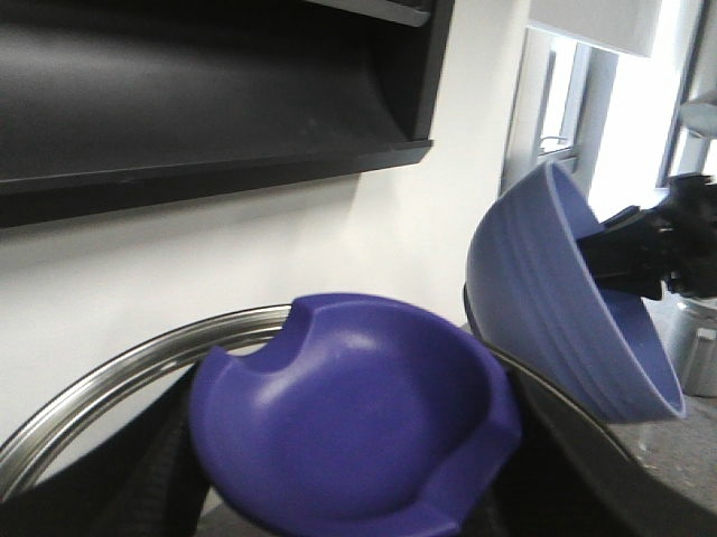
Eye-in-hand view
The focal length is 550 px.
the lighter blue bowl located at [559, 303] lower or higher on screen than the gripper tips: higher
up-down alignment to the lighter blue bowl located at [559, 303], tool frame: 4 cm down
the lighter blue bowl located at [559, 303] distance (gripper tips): 16 cm
